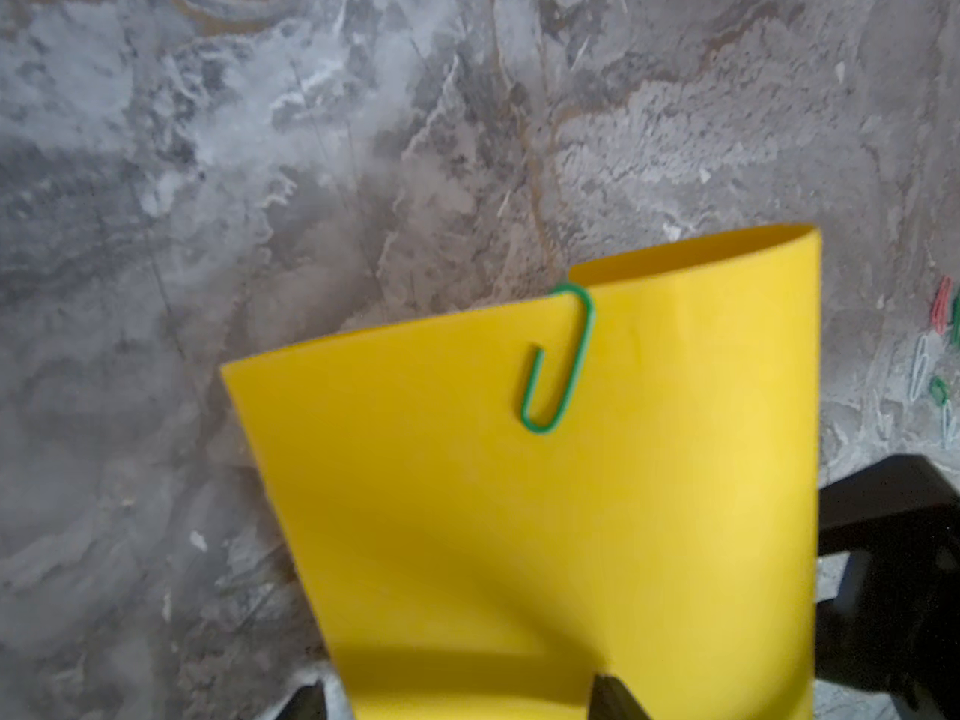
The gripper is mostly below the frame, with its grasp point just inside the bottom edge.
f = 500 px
<question>How far away does the green paperclip at (564, 401) sit from the point where this was shot? Round it. Reply in plain English.</question>
<answer>It's roughly 8cm from the lens.</answer>
<question>To get the tool pointing straight at the green paperclip at (564, 401), which way do I go and by how much? Round it. Reply in plain English.</question>
<answer>2cm right and 5cm up.</answer>
